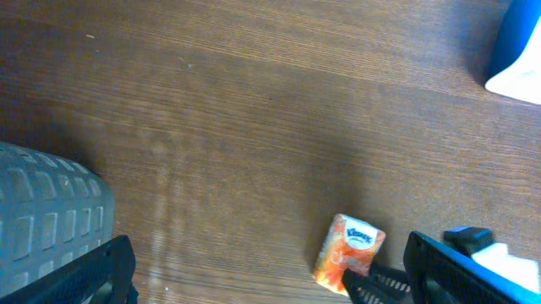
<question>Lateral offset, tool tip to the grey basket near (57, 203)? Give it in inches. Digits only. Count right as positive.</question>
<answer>-6</answer>
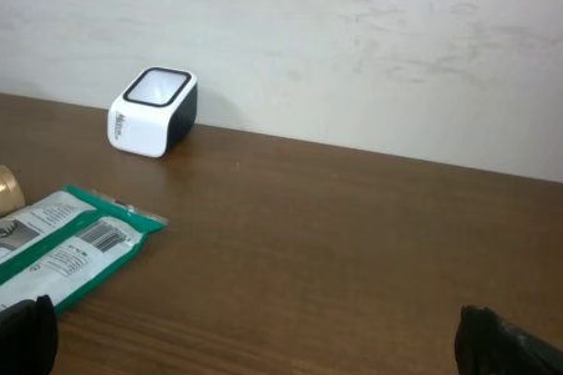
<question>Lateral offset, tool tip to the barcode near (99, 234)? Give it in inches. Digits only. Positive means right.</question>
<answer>-5</answer>
